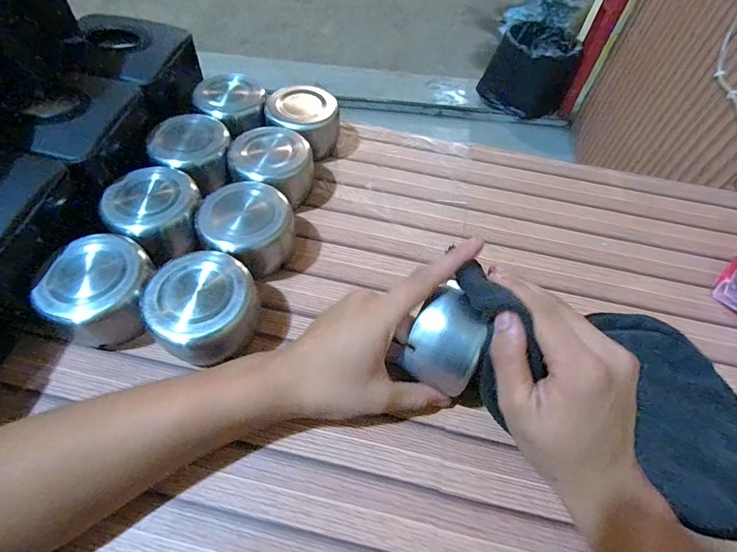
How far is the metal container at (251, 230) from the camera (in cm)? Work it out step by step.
Edge pixels: (195, 228), (295, 228)
True size: about 9.1 cm
Size in pixels = 295 - 195 = 100 px
Focal length: about 400 px
Depth = focal length * true size / size in pixels = 400 * 9.1 / 100 = 36.4 cm
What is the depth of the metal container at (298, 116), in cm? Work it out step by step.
Edge pixels: (265, 119), (339, 119)
True size: about 8.7 cm
Size in pixels = 339 - 265 = 74 px
Depth = focal length * true size / size in pixels = 400 * 8.7 / 74 = 47.0 cm
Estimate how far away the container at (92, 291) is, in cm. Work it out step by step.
Edge pixels: (31, 291), (141, 291)
True size: about 8.7 cm
Size in pixels = 141 - 31 = 110 px
Depth = focal length * true size / size in pixels = 400 * 8.7 / 110 = 31.6 cm
